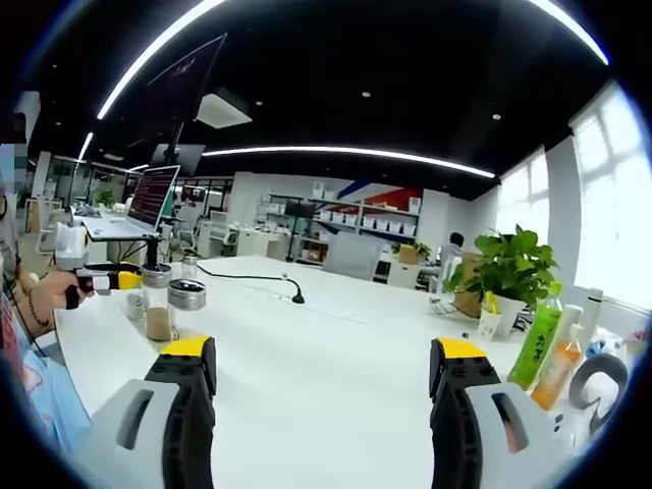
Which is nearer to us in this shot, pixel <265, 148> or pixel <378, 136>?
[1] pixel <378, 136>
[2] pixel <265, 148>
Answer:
1
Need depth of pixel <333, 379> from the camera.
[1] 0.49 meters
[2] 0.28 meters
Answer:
2
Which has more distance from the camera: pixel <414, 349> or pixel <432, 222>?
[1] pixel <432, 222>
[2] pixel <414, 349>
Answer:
1
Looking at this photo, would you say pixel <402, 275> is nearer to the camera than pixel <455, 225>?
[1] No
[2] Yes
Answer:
2
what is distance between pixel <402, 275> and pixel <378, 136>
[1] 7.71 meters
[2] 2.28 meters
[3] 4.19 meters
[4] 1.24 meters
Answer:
2
